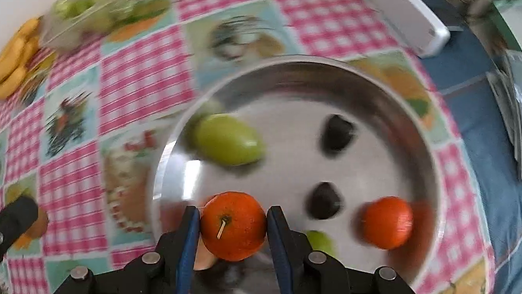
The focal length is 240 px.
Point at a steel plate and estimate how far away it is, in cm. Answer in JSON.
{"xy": [401, 143], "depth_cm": 17.0}
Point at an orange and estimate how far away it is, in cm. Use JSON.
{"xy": [234, 225], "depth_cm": 11.9}
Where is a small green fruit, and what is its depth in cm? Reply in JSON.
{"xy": [321, 241], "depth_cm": 15.1}
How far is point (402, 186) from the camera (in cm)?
16.7
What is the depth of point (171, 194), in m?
0.19
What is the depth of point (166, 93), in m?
0.25
